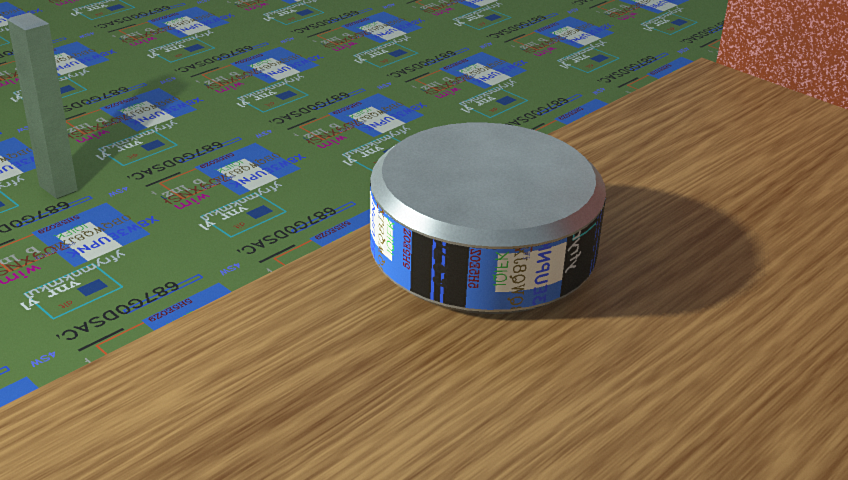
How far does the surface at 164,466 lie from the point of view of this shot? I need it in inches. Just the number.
12.2
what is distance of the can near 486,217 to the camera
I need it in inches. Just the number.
14.2
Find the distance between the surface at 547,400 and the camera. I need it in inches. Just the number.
13.3
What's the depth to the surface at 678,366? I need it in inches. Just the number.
13.9
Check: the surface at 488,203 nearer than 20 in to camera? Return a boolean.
true
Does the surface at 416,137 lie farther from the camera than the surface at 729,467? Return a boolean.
true
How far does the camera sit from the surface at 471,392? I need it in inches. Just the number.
13.4
